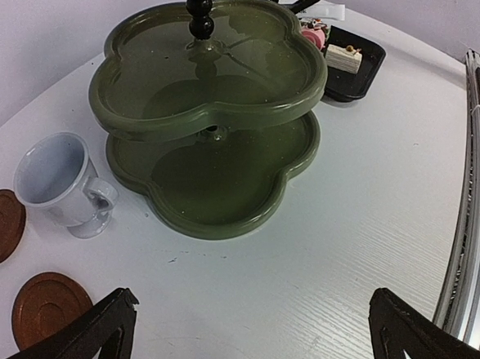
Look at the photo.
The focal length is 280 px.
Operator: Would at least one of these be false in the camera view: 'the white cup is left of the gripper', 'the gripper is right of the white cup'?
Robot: no
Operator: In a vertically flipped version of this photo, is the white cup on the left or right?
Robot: left
